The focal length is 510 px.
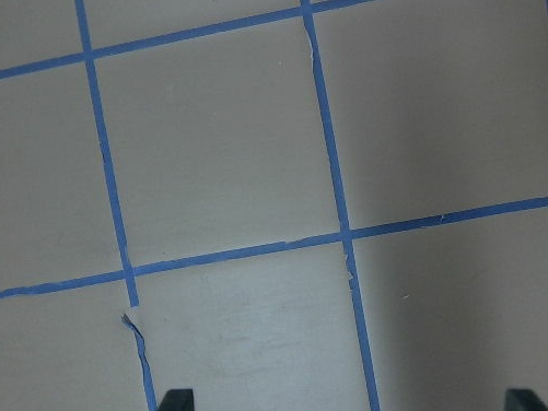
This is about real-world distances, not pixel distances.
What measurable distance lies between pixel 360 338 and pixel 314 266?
91mm

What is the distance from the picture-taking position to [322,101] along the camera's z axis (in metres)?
0.529

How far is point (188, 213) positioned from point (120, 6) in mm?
232

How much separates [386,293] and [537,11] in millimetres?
323

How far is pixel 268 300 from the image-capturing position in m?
0.541

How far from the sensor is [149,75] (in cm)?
55.3

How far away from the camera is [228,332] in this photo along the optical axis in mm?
548

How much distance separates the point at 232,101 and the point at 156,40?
0.103 meters

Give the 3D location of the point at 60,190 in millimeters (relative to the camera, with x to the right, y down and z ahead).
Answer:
(-232, -16, 570)

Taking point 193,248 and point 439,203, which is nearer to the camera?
point 439,203

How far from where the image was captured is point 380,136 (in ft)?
1.710

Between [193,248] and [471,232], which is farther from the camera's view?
[193,248]

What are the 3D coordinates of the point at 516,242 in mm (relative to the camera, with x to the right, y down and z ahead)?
(249, 37, 505)

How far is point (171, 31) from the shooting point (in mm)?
548

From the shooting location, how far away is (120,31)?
1.824 ft

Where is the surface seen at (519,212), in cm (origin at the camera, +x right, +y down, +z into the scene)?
(25.0, 0.7, 50.4)

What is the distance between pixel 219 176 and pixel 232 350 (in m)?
0.188

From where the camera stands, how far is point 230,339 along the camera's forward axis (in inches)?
21.57

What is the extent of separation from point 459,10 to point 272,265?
0.324 m

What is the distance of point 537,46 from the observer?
498mm
